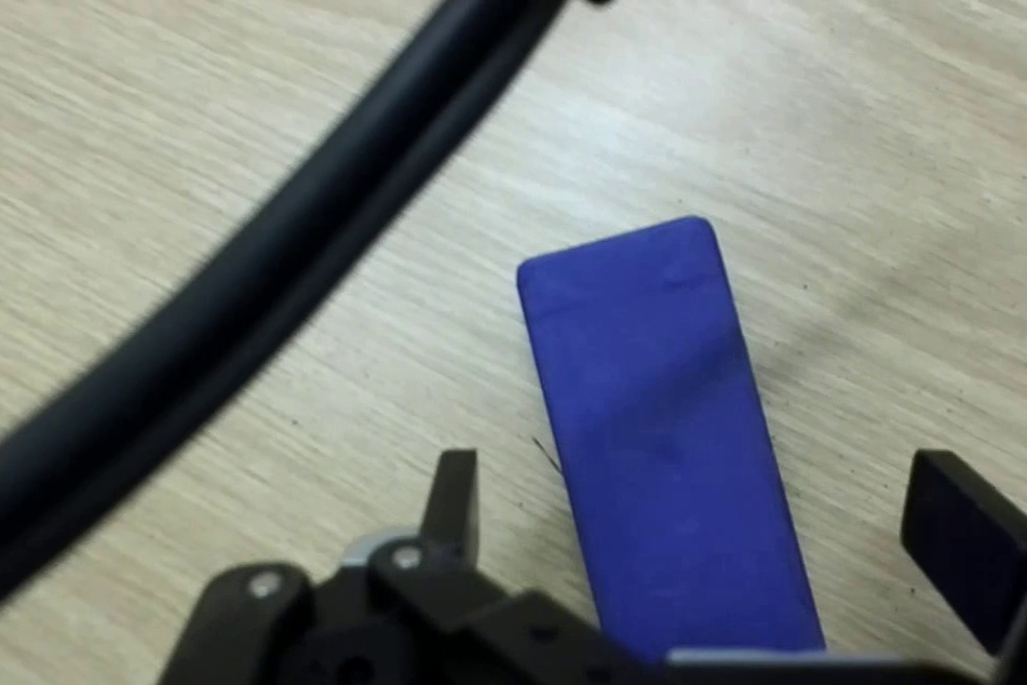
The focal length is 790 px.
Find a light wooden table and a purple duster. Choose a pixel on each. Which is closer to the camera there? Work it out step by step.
Light wooden table: at (924, 216), depth ≈ 20.7 cm
Purple duster: at (663, 433), depth ≈ 18.5 cm
Depths: 18.5 < 20.7
Answer: purple duster
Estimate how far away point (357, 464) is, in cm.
22.0
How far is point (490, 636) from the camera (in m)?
0.090
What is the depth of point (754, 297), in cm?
21.0
